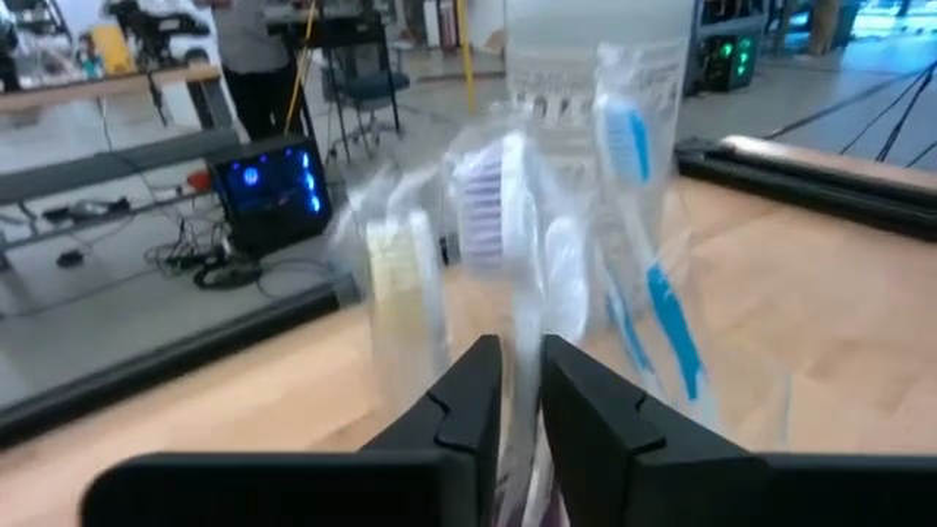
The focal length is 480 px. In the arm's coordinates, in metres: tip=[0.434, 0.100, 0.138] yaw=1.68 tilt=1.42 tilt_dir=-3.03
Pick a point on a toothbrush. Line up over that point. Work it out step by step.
Toothbrush: pixel (495, 212)
Going straight down, the gripper lands at: (516, 350)
Offset right in the image ~ -0.004 m
Offset up in the image ~ 0.018 m
Image right, in the arm's axes = (cos(yaw), sin(yaw)) = (cos(1.68), sin(1.68)) = (-0.109, 0.994)
Image up, in the arm's axes = (-sin(yaw), cos(yaw)) = (-0.994, -0.109)
Move = offset right * image right + offset up * image up = -0.004 * (-0.109, 0.994) + 0.018 * (-0.994, -0.109) = (-0.017, -0.006) m
New position = tip + move = (0.434, 0.100) + (-0.017, -0.006) = (0.417, 0.094) m
Distance to move = sqrt((-0.017)**2 + (-0.006)**2) = 0.018 m
Lined up before the move (within 0.02 m)? 0.018 < 0.02, so yes
